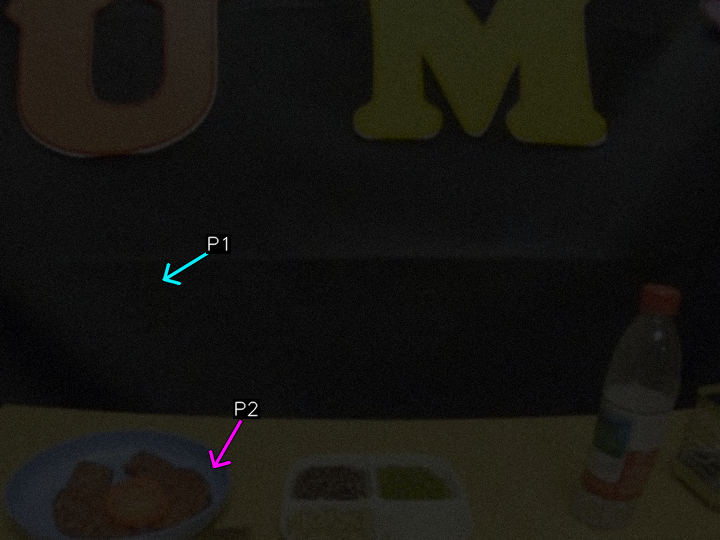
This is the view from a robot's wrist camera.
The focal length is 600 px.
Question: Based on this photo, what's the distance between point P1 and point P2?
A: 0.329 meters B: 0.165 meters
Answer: A

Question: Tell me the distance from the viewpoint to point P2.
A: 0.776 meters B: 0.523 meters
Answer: B

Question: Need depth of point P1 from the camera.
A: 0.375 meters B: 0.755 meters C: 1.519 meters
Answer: B

